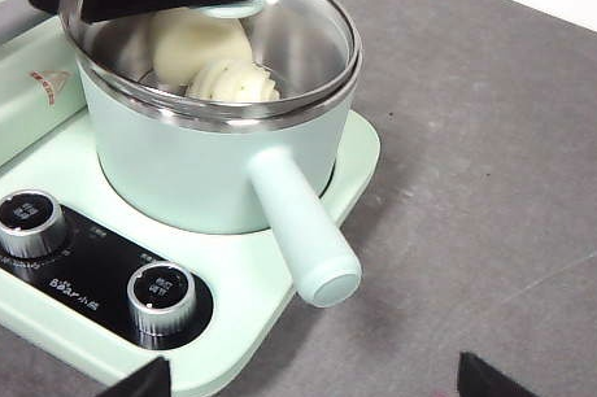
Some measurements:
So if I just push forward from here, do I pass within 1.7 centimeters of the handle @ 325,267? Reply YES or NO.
NO.
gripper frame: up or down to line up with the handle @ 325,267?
down
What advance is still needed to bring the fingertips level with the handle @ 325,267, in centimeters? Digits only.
13.1
